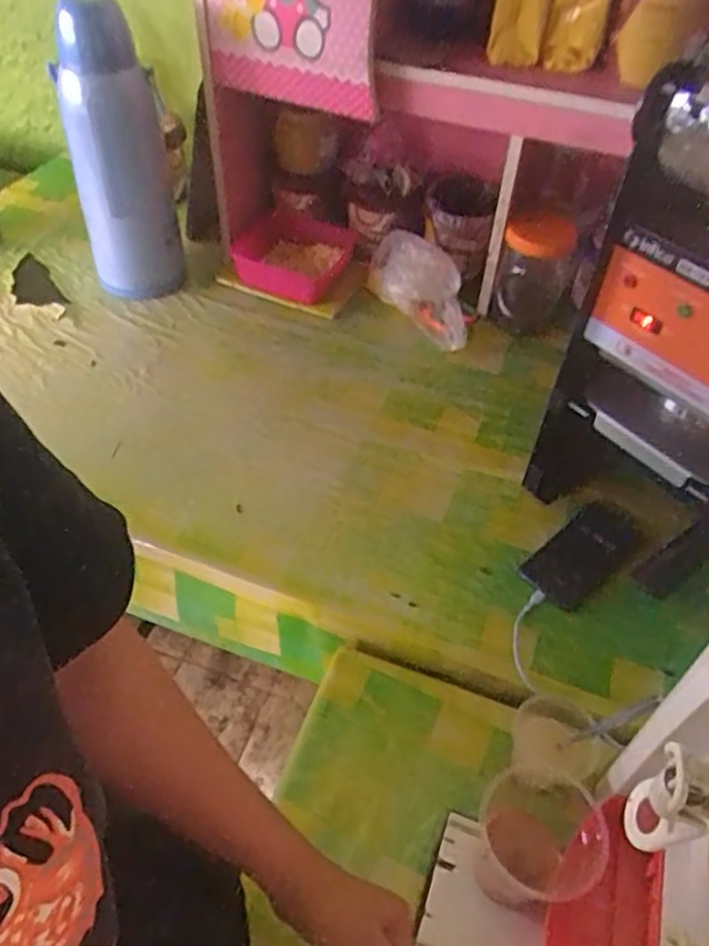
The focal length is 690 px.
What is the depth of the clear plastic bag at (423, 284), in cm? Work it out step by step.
Edge pixels: (371, 259), (467, 336)
Physical size ≈ 18.8 cm
Size in pixels = √((467 - 371)² + (336 - 259)²) = 123 px
Distance = focal length · physical size / size in pixels = 690 · 18.8 / 123 = 105.5 cm
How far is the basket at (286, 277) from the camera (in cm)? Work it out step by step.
Edge pixels: (234, 239), (342, 273)
Physical size ≈ 18.5 cm
Size in pixels = √((342 - 234)² + (273 - 239)²) = 113 px
Distance = focal length · physical size / size in pixels = 690 · 18.5 / 113 = 113.0 cm
